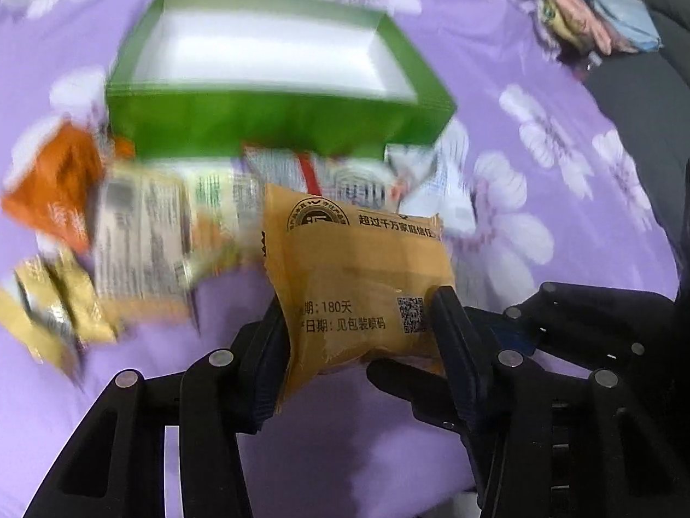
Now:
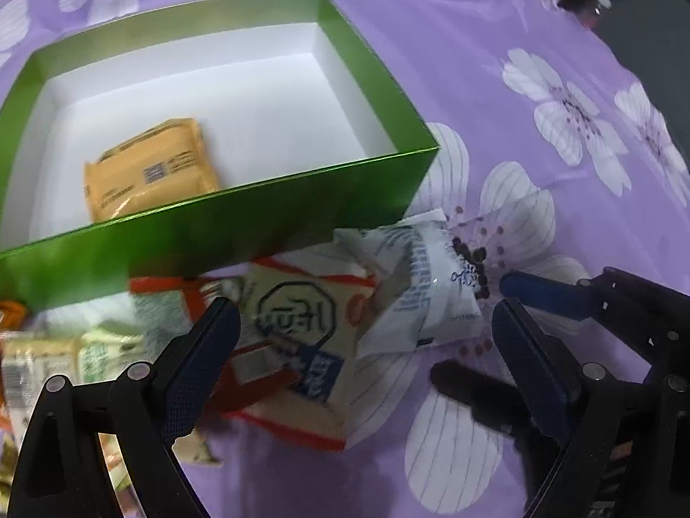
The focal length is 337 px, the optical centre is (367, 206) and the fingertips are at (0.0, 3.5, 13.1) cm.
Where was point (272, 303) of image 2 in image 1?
[343, 175]
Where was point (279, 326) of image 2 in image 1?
[347, 192]
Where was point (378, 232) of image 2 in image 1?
[416, 151]
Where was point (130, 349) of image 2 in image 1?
[243, 182]
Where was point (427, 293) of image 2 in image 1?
[445, 185]
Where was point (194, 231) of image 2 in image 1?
[298, 117]
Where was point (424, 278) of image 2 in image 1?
[444, 176]
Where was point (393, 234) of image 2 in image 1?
[425, 155]
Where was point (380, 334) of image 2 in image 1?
[413, 203]
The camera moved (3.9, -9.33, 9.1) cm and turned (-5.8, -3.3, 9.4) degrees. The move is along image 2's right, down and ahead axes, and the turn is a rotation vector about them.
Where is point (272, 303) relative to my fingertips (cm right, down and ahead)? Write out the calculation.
Same point in image 1: (343, 175)
Lens distortion: small
Without the rotation = (343, 175) rotated by (5.8, 3.3, -9.4) degrees = (355, 143)
Shift in y = 143 - 303 = -160 px
Pixels from centre = 143 - 206 = -63 px
Depth = (focal length * move down - pixels from centre * move ahead) / shift = (337 * (-9.33) - (-63) * 9.1) / (-160) = (-3144.21 - (-573.3)) / (-160) = -2570.91 / (-160) = 16.1 cm
Right of the camera: about -4.8 cm
Down from the camera: about 4.9 cm
From the fingertips = (right, down, depth) - fingertips = (-4.8, 4.9, 16.1) - (0.0, 3.5, 13.1) = (-4.8, 1.4, 3.0) cm
Between the fingers? no
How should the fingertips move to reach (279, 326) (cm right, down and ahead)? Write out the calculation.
Same point in image 1: (347, 192)
Lens distortion: small
Without the rotation = (347, 192) rotated by (5.8, 3.3, -9.4) degrees = (361, 160)
Shift in y = 160 - 326 = -166 px
Pixels from centre = 160 - 206 = -46 px
Depth = (focal length * move down - pixels from centre * move ahead) / shift = (337 * (-9.33) - (-46) * 9.1) / (-166) = (-3144.21 - (-418.6)) / (-166) = -2725.61 / (-166) = 16.4 cm
Right of the camera: about -4.6 cm
Down from the camera: about 6.2 cm
From the fingertips = (right, down, depth) - fingertips = (-4.6, 6.2, 16.4) - (0.0, 3.5, 13.1) = (-4.6, 2.7, 3.3) cm
Between the fingers? no
